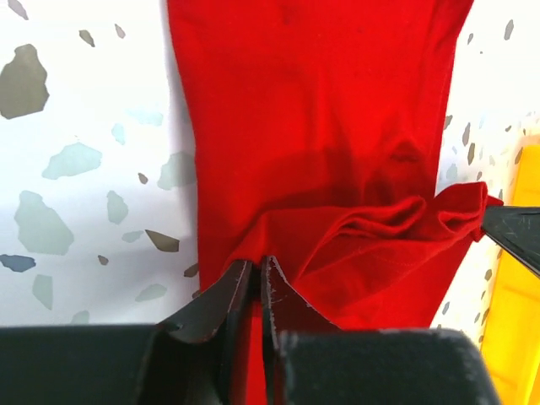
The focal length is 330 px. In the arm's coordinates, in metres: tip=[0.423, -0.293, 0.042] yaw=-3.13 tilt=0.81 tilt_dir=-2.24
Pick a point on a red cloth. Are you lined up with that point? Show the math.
Red cloth: at (315, 97)
Spot straight below the gripper: (243, 250)
Gap right in the image ≈ 0.045 m
Gap up in the image ≈ 0.073 m
Image right, in the arm's axes = (cos(yaw), sin(yaw)) = (cos(-3.13), sin(-3.13)) = (-1.000, -0.012)
Image up, in the arm's axes = (-sin(yaw), cos(yaw)) = (0.012, -1.000)
Move = gap right * image right + gap up * image up = 0.045 * (-1.000, -0.012) + 0.073 * (0.012, -1.000) = (-0.044, -0.074) m
New position = tip + move = (0.423, -0.293) + (-0.044, -0.074) = (0.379, -0.367) m
Distance to move = sqrt((-0.044)^2 + (-0.074)^2) = 0.086 m
Lined up (within 0.02 m)? 0.086 >= 0.02, so no
